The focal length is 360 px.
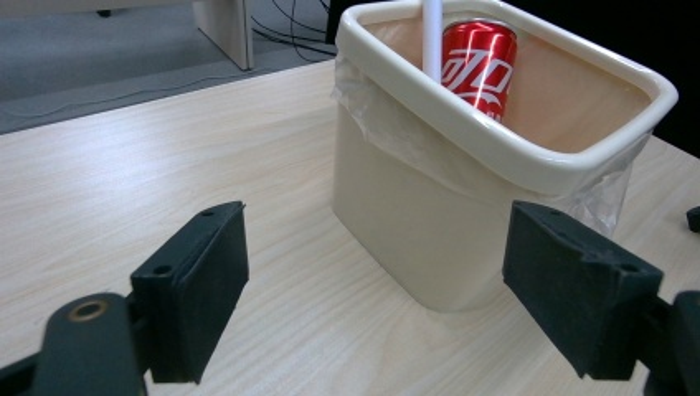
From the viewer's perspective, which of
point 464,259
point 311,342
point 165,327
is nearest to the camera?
point 165,327

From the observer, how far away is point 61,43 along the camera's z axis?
1.62m

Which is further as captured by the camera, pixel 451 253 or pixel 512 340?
pixel 512 340

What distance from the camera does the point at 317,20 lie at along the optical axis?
2118mm

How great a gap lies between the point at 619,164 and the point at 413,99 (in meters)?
0.11

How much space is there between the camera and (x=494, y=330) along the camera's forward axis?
248mm

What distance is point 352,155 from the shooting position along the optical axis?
0.790 feet

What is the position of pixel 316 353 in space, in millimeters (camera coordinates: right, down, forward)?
(-21, 96, 221)

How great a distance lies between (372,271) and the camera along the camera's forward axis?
26.7 centimetres

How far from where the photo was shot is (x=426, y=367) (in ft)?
0.74

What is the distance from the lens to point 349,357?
0.731 feet

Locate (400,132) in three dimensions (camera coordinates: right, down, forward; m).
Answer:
(0.026, -0.034, 0.186)

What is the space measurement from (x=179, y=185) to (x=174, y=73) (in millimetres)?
1524

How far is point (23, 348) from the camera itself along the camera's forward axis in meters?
0.20

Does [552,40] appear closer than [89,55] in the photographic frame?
Yes

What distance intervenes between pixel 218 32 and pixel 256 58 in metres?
0.22

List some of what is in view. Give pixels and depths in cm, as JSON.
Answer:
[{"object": "white straw-like stick", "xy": [431, 38], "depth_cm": 22.8}, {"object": "red cola can", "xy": [477, 63], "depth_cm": 24.1}, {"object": "bin", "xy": [428, 205], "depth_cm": 20.0}]

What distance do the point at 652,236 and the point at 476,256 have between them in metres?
0.26
